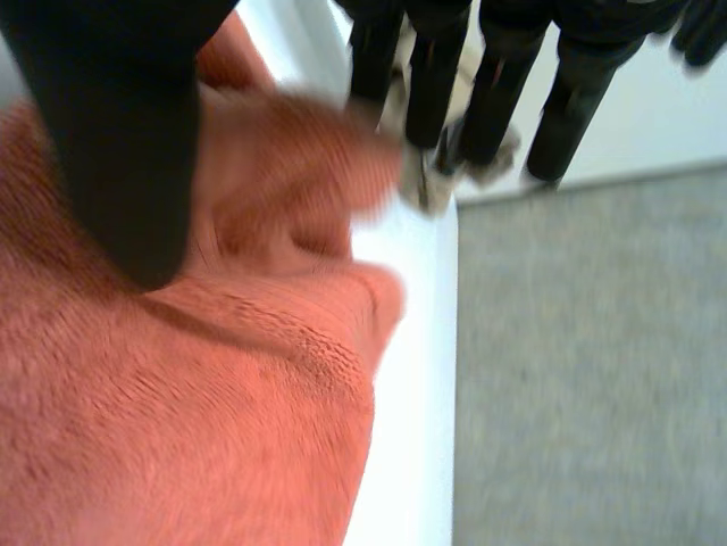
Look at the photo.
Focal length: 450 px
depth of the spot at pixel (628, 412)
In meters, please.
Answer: 0.576 m.
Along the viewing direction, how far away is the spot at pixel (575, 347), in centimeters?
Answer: 65.0 cm.
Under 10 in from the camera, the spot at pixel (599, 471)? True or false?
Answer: False.
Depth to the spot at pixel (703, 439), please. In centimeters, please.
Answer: 53.1 cm.
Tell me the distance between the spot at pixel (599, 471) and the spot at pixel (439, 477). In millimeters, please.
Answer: 205 mm.
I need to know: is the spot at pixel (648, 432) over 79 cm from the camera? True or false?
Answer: False.
